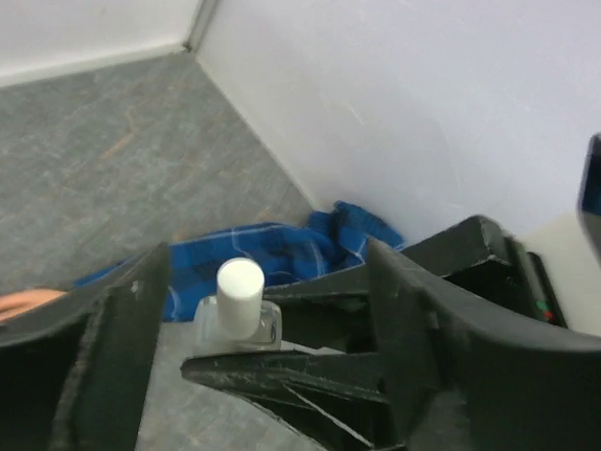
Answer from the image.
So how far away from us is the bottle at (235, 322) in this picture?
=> 5.6 in
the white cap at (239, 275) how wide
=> 0.6 in
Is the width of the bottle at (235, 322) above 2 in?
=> nope
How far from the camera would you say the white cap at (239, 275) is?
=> 5.3 in
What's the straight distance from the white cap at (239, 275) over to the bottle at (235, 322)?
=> 0.8 in
